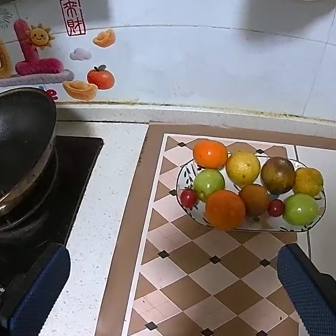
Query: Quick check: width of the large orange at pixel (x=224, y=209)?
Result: 6.2 cm
